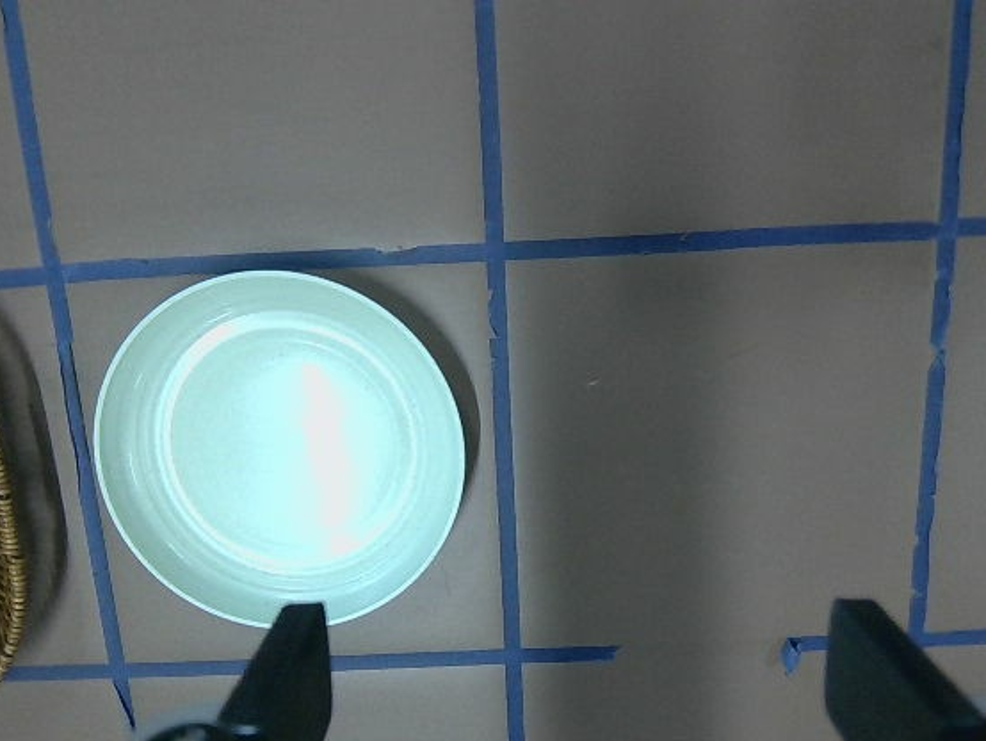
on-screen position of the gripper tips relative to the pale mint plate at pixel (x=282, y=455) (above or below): Below
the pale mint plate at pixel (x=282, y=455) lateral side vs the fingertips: Left
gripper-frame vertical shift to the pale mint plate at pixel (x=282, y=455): 4.1 cm down
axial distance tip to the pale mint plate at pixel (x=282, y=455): 29.6 cm
